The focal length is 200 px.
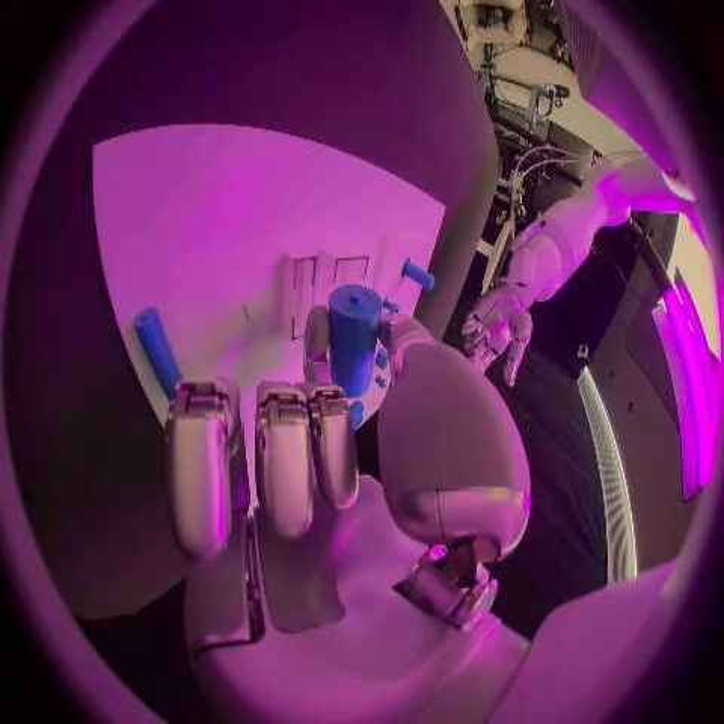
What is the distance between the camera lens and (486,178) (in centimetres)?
37.0

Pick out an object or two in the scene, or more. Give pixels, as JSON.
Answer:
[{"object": "blue cylinder", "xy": [355, 334]}]

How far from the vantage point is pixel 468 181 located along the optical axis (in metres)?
0.301

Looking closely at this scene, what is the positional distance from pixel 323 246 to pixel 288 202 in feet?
0.142

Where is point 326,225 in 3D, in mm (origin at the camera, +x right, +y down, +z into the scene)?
(-23, -84, 142)

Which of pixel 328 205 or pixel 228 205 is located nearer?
pixel 228 205

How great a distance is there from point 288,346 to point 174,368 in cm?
9.5

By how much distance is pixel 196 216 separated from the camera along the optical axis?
0.244 ft

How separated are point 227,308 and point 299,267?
57mm

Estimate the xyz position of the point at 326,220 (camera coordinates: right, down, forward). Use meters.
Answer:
(-0.023, -0.086, 0.139)

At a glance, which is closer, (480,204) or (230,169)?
(230,169)

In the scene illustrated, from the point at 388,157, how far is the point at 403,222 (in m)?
0.070

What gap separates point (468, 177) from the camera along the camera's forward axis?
293 millimetres

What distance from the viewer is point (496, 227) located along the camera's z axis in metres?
1.221

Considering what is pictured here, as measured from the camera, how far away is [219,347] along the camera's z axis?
0.119 metres

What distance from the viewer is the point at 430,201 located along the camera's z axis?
23.5cm

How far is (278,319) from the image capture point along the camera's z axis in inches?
5.85

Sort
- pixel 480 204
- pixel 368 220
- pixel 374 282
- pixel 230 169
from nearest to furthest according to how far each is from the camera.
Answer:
1. pixel 230 169
2. pixel 368 220
3. pixel 374 282
4. pixel 480 204
